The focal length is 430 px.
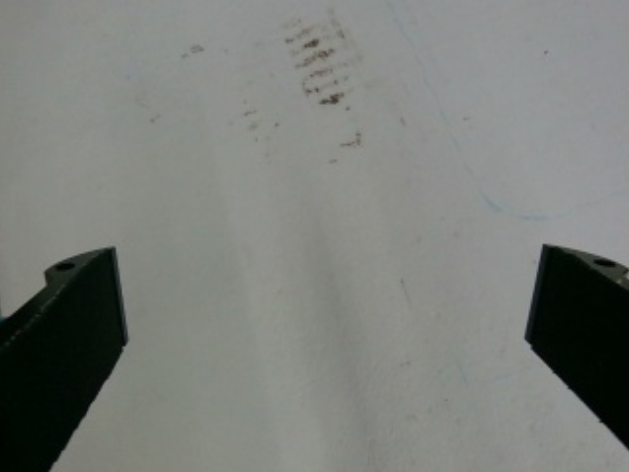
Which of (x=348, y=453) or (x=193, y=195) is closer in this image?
(x=348, y=453)

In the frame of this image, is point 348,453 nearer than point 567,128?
Yes

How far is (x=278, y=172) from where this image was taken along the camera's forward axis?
26.9 cm

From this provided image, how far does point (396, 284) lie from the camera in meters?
0.251

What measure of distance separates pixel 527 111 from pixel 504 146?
0.097ft

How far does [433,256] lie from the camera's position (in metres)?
0.255

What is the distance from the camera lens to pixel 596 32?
0.960 feet

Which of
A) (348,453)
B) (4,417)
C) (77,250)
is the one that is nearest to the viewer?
(4,417)

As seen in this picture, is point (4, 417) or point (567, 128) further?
point (567, 128)

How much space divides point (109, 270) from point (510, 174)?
24.5 cm

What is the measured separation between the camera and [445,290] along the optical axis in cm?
25.0

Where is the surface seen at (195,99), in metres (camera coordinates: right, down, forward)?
(-0.081, -0.093, 0.283)

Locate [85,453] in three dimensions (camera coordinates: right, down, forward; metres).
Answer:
(-0.128, 0.121, 0.227)

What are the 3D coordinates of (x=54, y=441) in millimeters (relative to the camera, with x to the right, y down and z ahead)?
(-44, 35, 68)

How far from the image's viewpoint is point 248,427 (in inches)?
9.09

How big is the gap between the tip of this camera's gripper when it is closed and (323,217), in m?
0.150

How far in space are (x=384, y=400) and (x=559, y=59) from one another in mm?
241

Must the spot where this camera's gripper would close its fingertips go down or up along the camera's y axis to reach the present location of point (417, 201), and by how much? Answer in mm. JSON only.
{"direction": "up", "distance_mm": 27}

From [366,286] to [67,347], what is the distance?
0.193m

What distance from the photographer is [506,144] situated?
0.273 m

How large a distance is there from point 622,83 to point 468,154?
0.108 meters

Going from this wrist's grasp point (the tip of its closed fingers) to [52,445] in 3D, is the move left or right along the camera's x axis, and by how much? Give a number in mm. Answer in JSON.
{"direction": "left", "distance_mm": 43}

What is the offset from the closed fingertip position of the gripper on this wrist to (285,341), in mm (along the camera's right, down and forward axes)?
(-16, 53, 130)

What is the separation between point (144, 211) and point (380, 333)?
0.162 metres

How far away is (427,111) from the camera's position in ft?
0.915

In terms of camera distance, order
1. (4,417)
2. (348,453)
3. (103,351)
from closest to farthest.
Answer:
(4,417) → (103,351) → (348,453)

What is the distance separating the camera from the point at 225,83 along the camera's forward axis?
28.6 centimetres
